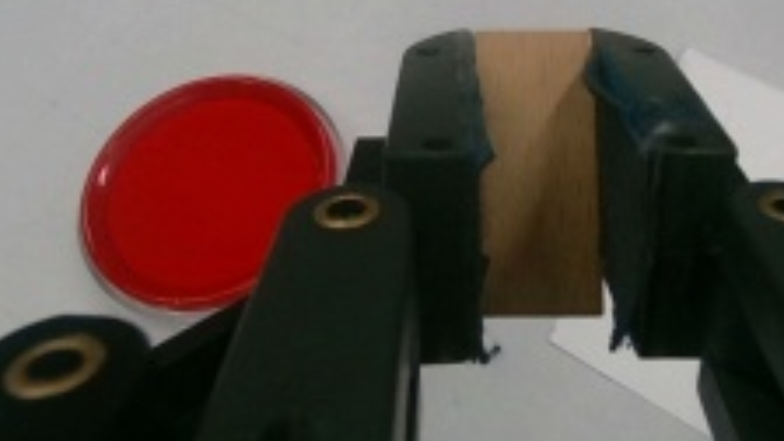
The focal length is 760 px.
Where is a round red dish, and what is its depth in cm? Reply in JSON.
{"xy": [218, 155], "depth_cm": 23.0}
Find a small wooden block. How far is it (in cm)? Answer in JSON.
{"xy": [537, 183], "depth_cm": 9.7}
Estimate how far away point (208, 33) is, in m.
0.27
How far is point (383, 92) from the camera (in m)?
0.25
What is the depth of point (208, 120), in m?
0.24
